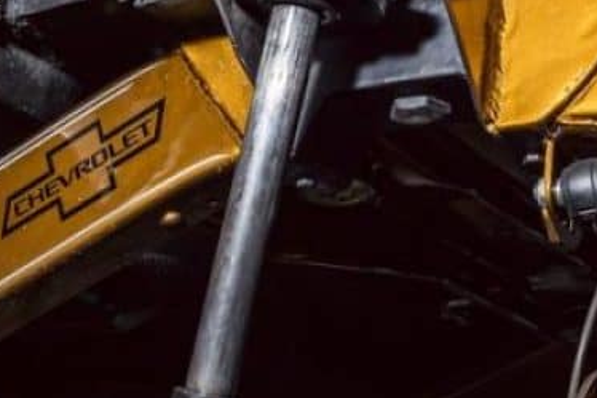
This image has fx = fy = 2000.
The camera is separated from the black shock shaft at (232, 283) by 1.66 metres.
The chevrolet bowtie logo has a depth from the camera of 1.98 metres.
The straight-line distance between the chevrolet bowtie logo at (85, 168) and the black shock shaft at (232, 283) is 0.37 metres.
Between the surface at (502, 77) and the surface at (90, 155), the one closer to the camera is the surface at (502, 77).
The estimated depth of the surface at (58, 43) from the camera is 2.12 metres.
